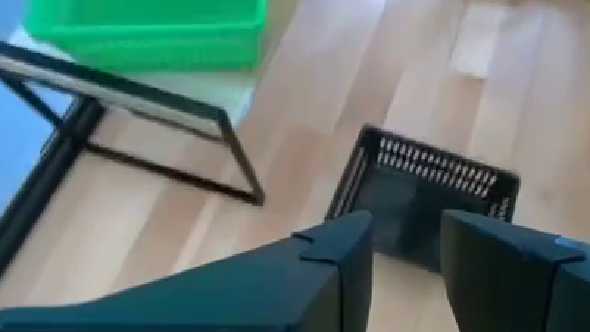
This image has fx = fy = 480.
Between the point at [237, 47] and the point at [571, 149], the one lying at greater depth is the point at [571, 149].
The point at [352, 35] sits 56.4 centimetres from the camera.
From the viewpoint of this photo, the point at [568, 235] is 45.6 centimetres away.
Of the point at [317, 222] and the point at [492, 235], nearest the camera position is the point at [492, 235].
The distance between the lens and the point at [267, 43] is 37.7 centimetres.
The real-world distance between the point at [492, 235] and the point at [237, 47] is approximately 27.6 centimetres.
